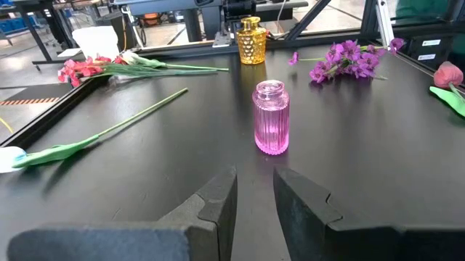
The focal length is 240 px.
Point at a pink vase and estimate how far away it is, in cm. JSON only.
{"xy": [270, 96], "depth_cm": 27.4}
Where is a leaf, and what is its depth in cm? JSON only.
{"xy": [59, 152], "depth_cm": 33.1}
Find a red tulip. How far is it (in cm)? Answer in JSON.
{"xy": [447, 75], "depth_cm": 38.0}
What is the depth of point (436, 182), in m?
0.23
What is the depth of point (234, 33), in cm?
66.9
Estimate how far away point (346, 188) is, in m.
0.24
